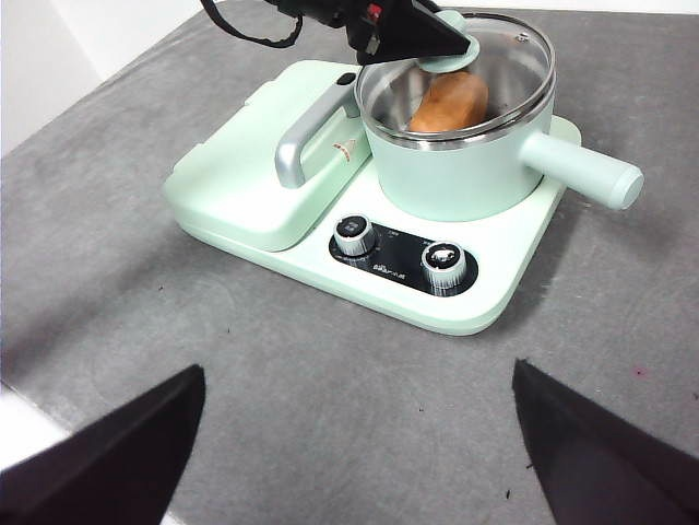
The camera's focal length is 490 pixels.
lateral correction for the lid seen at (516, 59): right
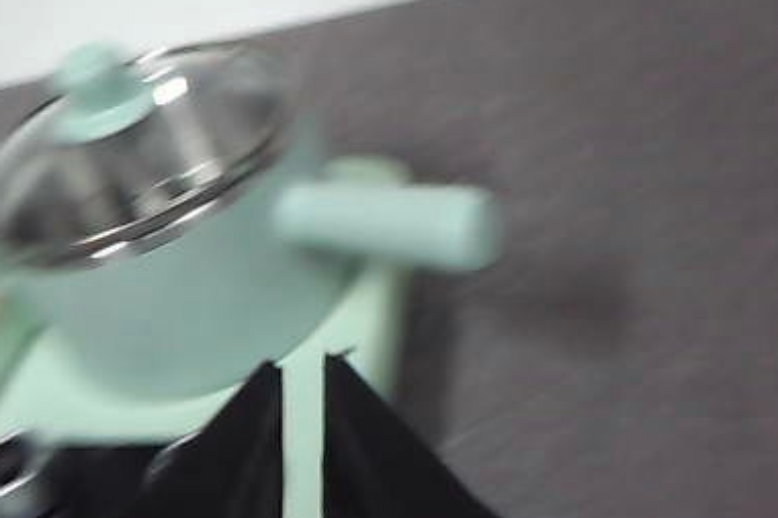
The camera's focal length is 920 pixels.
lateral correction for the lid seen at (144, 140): left
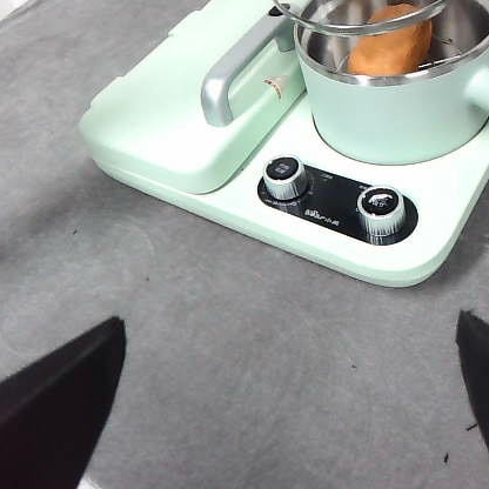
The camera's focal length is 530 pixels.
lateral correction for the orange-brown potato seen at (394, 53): right
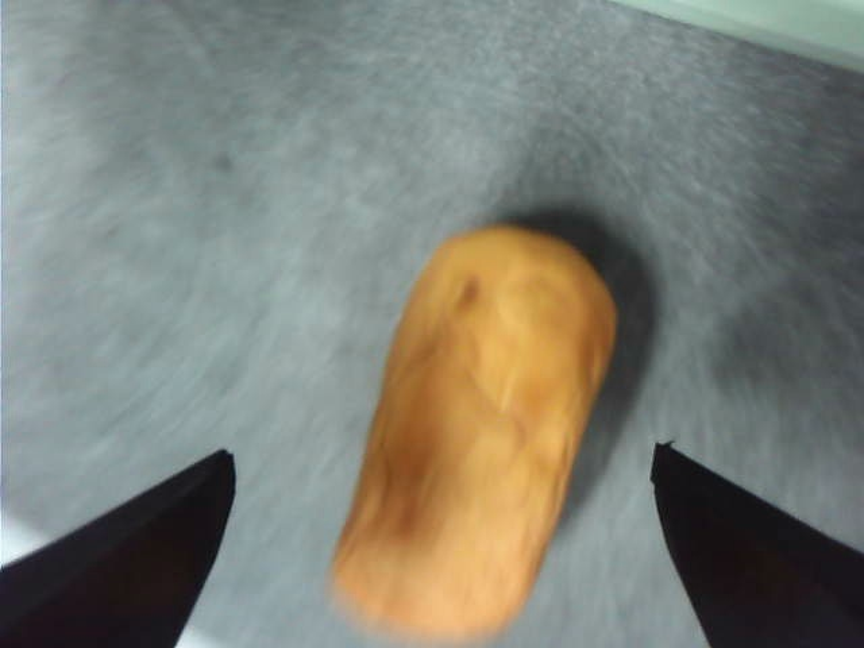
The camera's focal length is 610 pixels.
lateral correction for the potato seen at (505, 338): right
